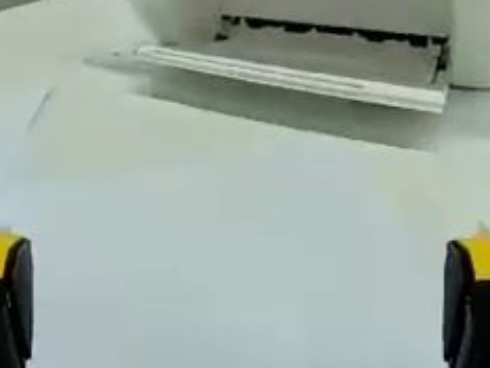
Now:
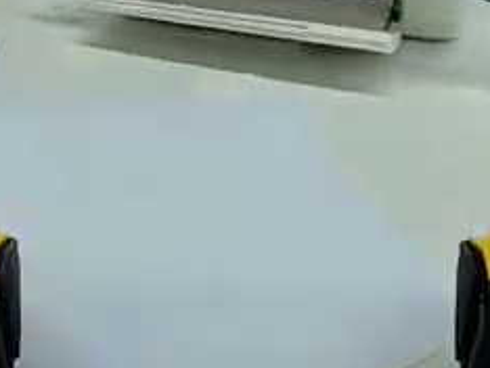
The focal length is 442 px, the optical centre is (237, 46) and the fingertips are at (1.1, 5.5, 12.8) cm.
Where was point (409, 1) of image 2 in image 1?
[456, 54]
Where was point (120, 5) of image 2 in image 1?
[178, 57]
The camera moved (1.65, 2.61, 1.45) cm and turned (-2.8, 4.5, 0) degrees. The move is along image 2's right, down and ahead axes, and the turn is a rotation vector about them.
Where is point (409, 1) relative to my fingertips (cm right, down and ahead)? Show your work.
In image 1: (456, 54)
Lens distortion: too large to triangulate
Depth ≈ 34.2 cm
Right of the camera ≈ 14.1 cm
Down from the camera ≈ -3.8 cm
From the fingertips = (right, down, depth) - fingertips = (14.1, -3.8, 34.2) - (1.1, 5.5, 12.8) = (13.0, -9.3, 21.4) cm
Between the fingers? no
